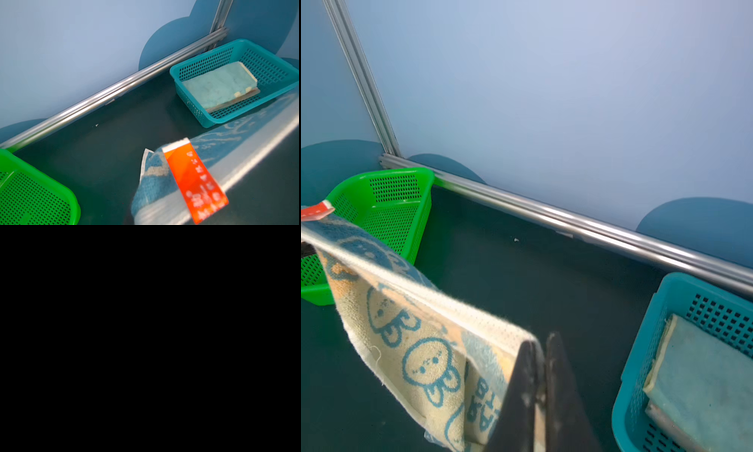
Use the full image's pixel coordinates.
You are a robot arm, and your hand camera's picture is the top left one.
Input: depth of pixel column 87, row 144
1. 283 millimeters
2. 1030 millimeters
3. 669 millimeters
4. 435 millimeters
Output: 4
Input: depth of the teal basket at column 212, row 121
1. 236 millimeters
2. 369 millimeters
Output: 2
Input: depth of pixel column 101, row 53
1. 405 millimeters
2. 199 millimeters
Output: 1
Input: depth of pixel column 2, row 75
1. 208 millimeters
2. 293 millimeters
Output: 2
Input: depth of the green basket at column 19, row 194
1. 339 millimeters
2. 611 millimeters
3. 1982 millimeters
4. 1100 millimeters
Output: 1
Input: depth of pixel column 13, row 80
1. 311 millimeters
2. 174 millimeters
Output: 1
